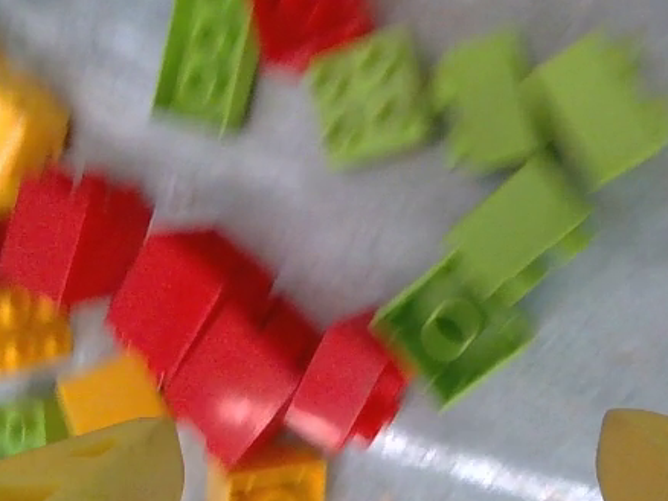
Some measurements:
How far from the camera would you say pixel 472,233 is?
146 millimetres
Would you say pixel 215,101 sits under 500 millimetres away from the camera? Write 1 for yes and 0 for no.
1
How far from the camera would you say the light green lego at 452,326 is?
162 millimetres
